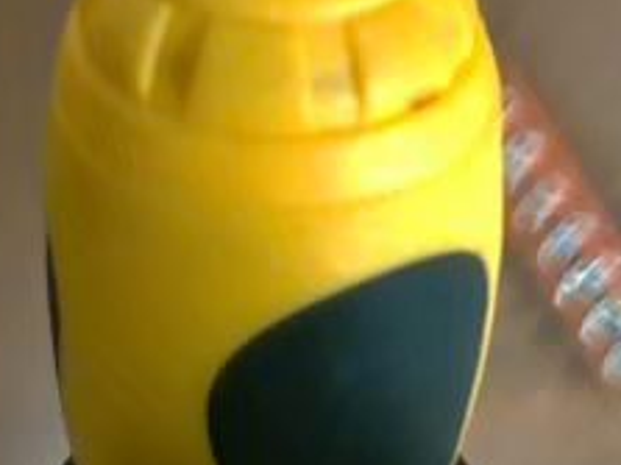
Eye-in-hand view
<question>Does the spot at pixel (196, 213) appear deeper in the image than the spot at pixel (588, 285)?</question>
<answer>nope</answer>
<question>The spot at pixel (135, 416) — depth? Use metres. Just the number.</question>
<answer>0.065</answer>
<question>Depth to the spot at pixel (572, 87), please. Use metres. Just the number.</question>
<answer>0.232</answer>
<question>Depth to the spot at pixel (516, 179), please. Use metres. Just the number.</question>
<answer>0.226</answer>
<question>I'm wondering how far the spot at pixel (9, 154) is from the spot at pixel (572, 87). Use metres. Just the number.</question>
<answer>0.152</answer>
